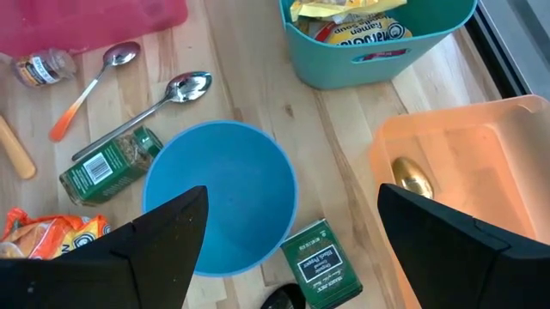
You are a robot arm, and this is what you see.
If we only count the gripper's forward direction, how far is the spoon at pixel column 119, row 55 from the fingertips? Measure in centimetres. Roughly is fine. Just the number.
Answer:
30
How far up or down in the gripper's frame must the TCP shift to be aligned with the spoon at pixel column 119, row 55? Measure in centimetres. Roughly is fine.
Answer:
5 up
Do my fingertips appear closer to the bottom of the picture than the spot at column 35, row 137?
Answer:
yes
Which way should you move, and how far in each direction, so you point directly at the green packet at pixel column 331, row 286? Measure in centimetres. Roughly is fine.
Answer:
5 to the right; 17 down
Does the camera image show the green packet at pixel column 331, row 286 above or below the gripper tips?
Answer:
below
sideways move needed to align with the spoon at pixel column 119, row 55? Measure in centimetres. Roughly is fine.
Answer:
22 to the left
